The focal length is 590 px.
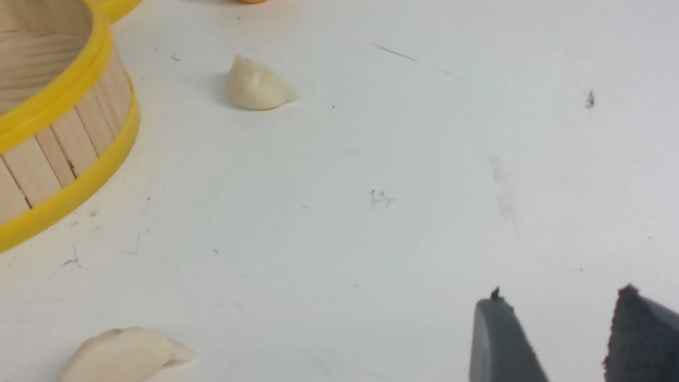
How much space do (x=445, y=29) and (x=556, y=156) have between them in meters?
0.16

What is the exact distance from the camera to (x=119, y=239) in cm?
30.8

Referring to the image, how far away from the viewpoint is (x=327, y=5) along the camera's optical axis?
48.7 centimetres

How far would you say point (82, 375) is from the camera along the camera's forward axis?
0.738ft

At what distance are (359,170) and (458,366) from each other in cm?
13.0

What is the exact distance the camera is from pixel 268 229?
0.31 meters

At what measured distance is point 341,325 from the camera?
25.9 centimetres

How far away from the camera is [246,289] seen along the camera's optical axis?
0.28 m

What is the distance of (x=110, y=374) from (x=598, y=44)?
36.4cm

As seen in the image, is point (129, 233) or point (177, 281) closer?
point (177, 281)

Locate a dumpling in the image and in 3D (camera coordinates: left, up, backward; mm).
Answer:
(255, 85), at (53, 67, -377)

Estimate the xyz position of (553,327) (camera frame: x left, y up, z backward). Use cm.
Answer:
(-9.0, -5.7, -25.1)

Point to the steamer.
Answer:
[30,169]

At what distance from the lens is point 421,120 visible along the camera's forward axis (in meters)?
0.36

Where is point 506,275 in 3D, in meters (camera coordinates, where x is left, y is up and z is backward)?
(-0.077, -0.039, -0.272)

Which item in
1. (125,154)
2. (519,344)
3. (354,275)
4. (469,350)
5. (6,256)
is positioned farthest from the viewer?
(125,154)

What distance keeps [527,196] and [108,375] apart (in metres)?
0.21

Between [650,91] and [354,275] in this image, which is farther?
[650,91]

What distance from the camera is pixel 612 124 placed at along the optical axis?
0.34 metres
